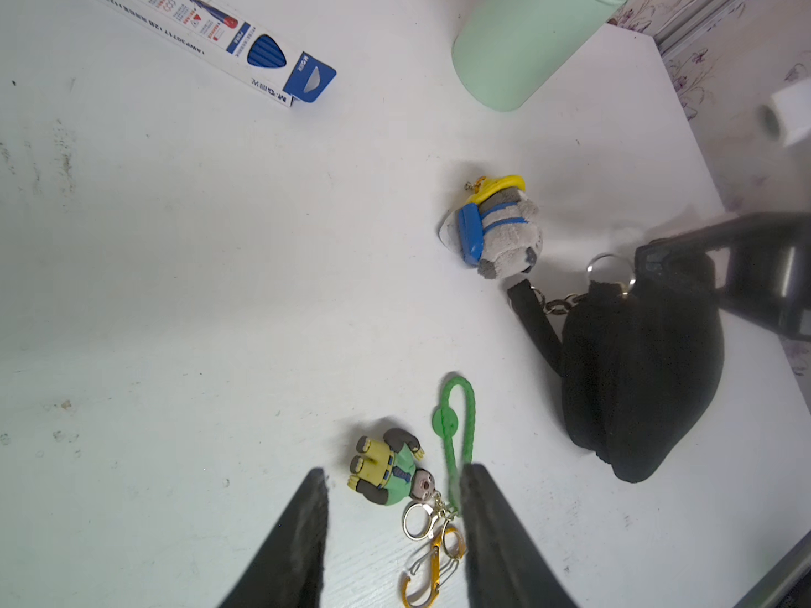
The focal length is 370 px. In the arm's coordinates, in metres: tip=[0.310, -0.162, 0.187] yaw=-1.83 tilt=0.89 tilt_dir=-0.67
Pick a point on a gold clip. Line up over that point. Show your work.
Gold clip: pixel (435, 554)
Spot straight below the gripper: (283, 435)
Gap right in the image ≈ 0.108 m
Gap up in the image ≈ -0.076 m
Image right, in the arm's axes = (cos(yaw), sin(yaw)) = (cos(-1.83), sin(-1.83)) = (-0.256, -0.967)
Image up, in the arm's axes = (-sin(yaw), cos(yaw)) = (0.967, -0.256)
Move = gap right × image right + gap up × image up = 0.108 × (-0.256, -0.967) + (-0.076) × (0.967, -0.256) = (-0.101, -0.085) m
Goal = tip + move = (0.310, -0.162) + (-0.101, -0.085) = (0.209, -0.247) m
Length of the move = √((-0.101)² + (-0.085)²) = 0.132 m
Lined up before moving (within 0.02 m)? 0.132 ≥ 0.02, so no
